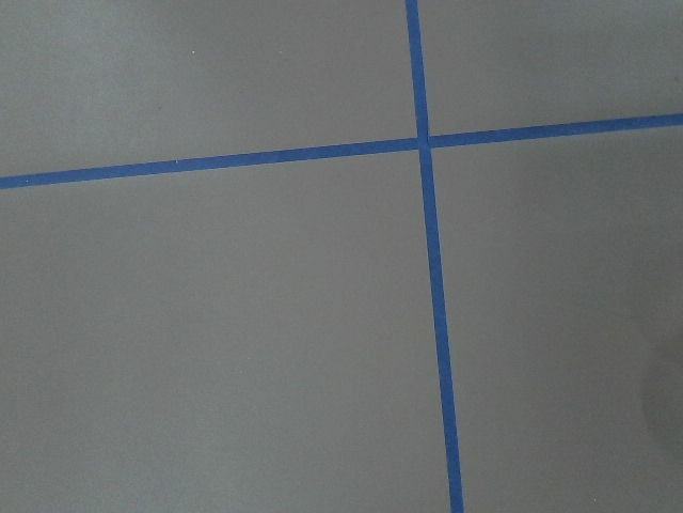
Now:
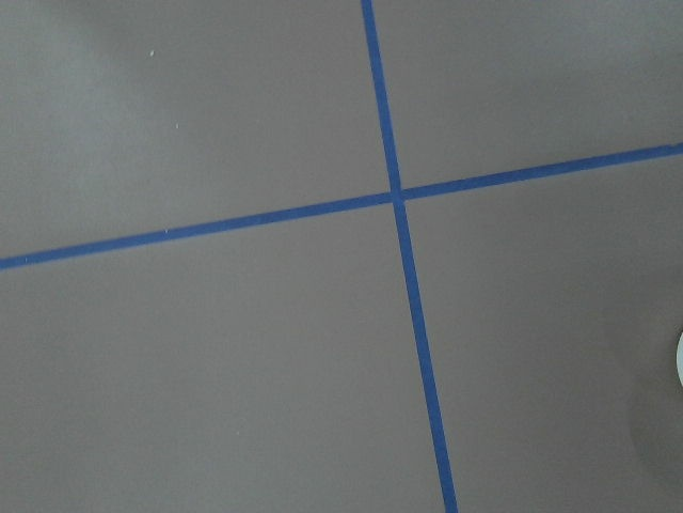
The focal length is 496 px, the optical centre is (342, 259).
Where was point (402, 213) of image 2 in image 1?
[428, 160]
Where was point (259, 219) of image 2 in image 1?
[276, 157]
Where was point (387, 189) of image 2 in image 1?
[414, 135]
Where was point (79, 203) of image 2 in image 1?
[86, 126]
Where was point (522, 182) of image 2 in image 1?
[556, 137]
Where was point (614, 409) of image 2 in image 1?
[629, 378]
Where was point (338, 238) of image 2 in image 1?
[358, 183]
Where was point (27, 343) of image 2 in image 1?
[24, 269]
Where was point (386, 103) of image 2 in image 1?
[420, 42]
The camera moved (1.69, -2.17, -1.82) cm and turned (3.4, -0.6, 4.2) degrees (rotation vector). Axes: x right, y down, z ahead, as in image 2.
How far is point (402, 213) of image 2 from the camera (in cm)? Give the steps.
Match in image 1: (428, 160)
Lens distortion: small
Without the rotation = (428, 160) rotated by (-3.4, 0.6, -4.2) degrees = (426, 184)
Disparity in y = 184 - 213 = -29 px
Pixels from centre = 184 - 259 = -75 px
Depth = (focal length * move down - pixels from centre * move ahead) / disparity = (496 * (-2.17) - (-75) * (-1.82)) / (-29) = (-1076.32 - 136.5) / (-29) = -1212.82 / (-29) = 41.8 cm
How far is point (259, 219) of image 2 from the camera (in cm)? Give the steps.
Match in image 1: (276, 157)
Lens distortion: small
Without the rotation = (276, 157) rotated by (-3.4, 0.6, -4.2) degrees = (276, 192)
Disparity in y = 192 - 219 = -27 px
Pixels from centre = 192 - 259 = -67 px
Depth = (focal length * move down - pixels from centre * move ahead) / disparity = (496 * (-2.17) - (-67) * (-1.82)) / (-27) = (-1076.32 - 121.94) / (-27) = -1198.26 / (-27) = 44.4 cm
